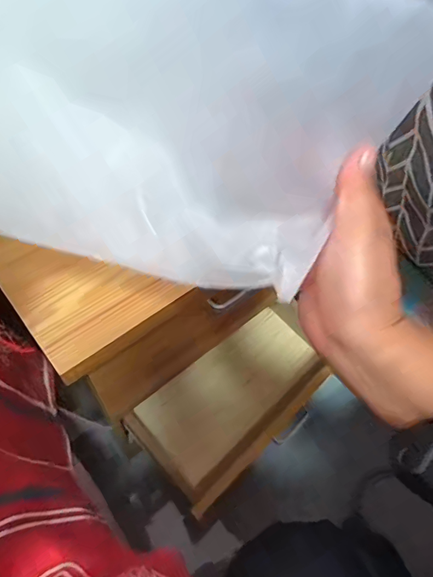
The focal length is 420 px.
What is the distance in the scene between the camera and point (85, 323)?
0.354 metres

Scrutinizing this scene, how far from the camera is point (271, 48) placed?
226 mm

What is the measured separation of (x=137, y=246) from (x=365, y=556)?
13.39 inches

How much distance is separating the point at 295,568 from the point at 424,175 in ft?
1.150

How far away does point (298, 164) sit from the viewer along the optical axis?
0.813ft

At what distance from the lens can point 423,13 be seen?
202mm

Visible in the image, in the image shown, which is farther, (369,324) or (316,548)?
(316,548)

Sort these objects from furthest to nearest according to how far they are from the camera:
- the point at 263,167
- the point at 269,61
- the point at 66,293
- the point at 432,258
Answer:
1. the point at 432,258
2. the point at 66,293
3. the point at 263,167
4. the point at 269,61

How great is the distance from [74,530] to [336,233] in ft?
0.883

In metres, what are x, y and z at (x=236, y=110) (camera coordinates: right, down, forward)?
(0.011, -0.105, 0.248)

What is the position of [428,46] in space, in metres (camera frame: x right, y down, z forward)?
(0.104, -0.119, 0.210)

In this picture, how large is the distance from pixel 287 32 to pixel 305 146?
58mm

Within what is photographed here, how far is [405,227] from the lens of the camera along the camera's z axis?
0.412 metres

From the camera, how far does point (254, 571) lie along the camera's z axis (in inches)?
14.23

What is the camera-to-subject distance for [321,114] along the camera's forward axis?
0.233 m

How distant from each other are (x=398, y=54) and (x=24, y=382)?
0.385 metres

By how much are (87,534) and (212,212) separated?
9.77 inches

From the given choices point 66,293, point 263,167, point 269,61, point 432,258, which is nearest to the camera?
point 269,61

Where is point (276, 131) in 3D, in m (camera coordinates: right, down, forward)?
(0.035, -0.092, 0.246)

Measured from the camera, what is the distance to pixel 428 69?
0.216m

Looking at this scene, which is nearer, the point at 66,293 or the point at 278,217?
the point at 278,217

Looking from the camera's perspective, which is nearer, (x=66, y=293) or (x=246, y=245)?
(x=246, y=245)

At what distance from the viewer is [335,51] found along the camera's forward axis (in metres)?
0.215
